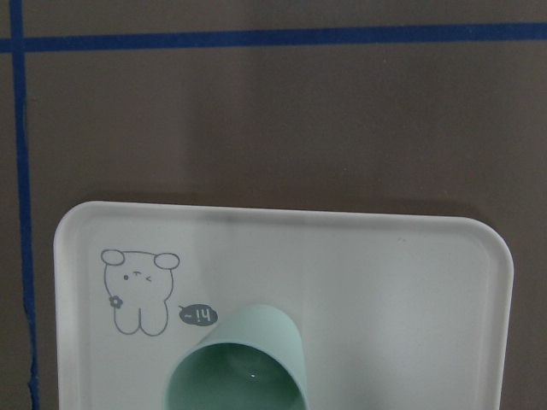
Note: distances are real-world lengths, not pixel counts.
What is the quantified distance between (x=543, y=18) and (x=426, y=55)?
0.08m

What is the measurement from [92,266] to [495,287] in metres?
0.30

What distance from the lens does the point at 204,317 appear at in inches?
11.96

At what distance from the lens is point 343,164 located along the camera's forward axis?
28.7cm

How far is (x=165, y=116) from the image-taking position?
0.30m

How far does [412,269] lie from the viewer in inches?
11.03

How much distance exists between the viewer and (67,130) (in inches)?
12.41

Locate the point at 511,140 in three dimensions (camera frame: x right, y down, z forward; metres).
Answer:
(0.163, -0.043, 0.270)

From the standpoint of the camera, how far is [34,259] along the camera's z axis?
0.32m

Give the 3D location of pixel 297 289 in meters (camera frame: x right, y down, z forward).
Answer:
(0.017, 0.064, 0.293)

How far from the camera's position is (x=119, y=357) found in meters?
0.32

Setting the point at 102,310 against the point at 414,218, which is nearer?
the point at 414,218

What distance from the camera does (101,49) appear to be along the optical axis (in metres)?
0.31

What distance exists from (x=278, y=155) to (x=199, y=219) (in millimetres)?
77

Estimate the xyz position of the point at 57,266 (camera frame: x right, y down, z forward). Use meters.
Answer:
(-0.169, 0.049, 0.307)

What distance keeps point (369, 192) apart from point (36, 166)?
266 mm

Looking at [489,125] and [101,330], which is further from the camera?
[101,330]

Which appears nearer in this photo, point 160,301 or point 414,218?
point 414,218

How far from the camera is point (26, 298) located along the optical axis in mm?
327

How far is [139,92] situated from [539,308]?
1.086 ft

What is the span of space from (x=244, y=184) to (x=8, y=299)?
22.5 cm
